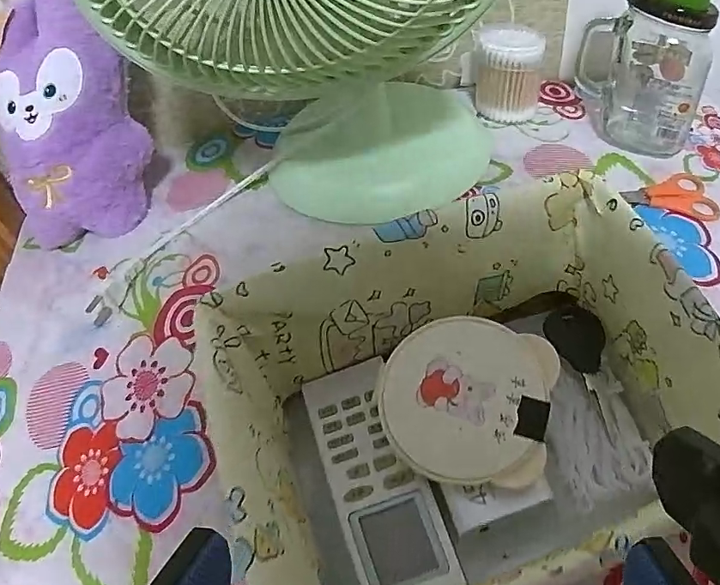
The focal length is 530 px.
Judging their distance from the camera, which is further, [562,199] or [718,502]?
[562,199]

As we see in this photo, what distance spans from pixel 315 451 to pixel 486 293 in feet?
0.385

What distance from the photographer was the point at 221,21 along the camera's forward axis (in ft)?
0.706

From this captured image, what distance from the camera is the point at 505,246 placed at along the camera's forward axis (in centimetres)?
24.3

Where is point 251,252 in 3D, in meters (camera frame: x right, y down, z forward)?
(-0.077, -0.030, 0.372)

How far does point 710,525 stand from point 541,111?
44.6 cm

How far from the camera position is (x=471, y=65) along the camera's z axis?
1.424 ft

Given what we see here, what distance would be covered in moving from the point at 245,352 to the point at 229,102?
0.316m

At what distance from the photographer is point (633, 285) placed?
0.718 feet

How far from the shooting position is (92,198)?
1.242 feet

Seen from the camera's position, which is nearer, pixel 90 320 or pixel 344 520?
pixel 344 520

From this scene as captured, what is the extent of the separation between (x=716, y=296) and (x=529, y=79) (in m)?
0.229

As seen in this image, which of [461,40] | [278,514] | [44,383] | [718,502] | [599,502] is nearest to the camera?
[718,502]

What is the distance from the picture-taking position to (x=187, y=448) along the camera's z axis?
0.924ft

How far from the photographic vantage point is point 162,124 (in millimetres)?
464

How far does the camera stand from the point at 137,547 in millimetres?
248

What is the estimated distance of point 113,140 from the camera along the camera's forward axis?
36.9cm

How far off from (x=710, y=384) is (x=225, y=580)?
19.2 centimetres

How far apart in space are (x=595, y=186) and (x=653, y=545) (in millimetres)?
186

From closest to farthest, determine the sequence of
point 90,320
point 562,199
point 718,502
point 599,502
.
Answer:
point 718,502
point 599,502
point 562,199
point 90,320

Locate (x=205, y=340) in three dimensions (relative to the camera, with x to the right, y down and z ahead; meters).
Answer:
(-0.062, 0.018, 0.203)

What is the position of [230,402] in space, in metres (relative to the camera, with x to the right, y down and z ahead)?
(-0.049, 0.040, 0.189)

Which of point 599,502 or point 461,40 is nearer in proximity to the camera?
point 599,502
